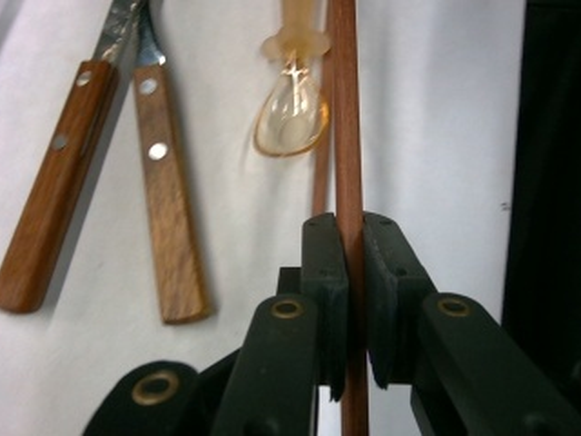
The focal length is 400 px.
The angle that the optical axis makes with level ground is 74 degrees.
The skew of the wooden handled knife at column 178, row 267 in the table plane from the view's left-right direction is 77 degrees.
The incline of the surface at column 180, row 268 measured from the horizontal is 5 degrees.
